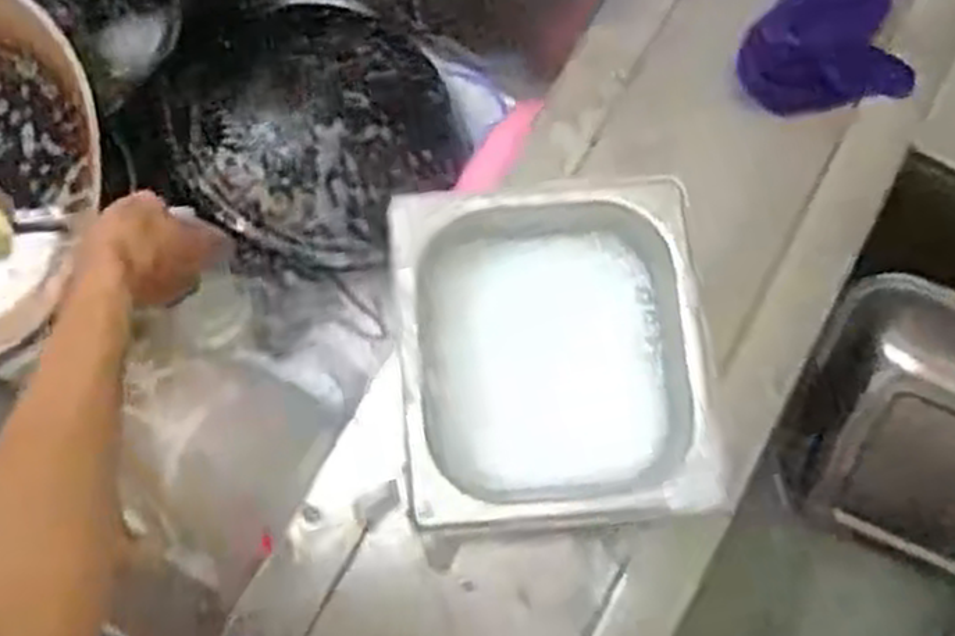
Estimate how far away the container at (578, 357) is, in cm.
61.0
